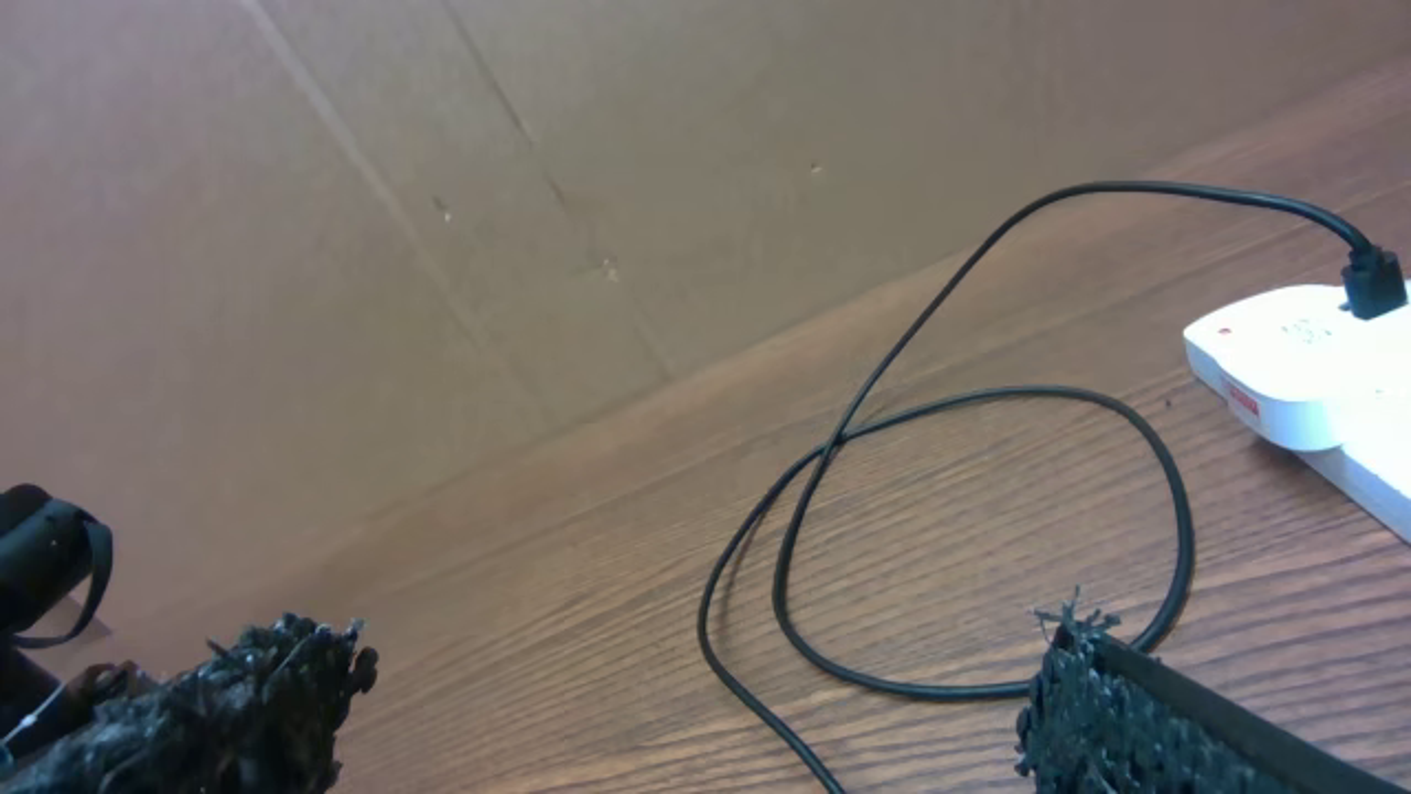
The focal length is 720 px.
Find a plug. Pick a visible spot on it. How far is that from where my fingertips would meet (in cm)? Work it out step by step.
Where the fingertips would meet: at (697, 657), depth ≈ 9.5 cm
Plug: at (1374, 283), depth ≈ 23.6 cm
Ahead = object depth - fingertip depth = 23.6 - 9.5 = 14.1 cm
Right of the fingertips ≈ 22.5 cm
Down from the fingertips ≈ -7.2 cm
Straight-line distance = √(ahead² + right² + down²) = √(14.1² + 22.5² + (-7.2)²) = 27.5 cm
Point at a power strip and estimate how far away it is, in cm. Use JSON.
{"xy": [1306, 367], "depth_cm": 25.0}
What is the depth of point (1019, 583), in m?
0.30
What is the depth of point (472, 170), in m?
0.60
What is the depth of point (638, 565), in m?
0.45
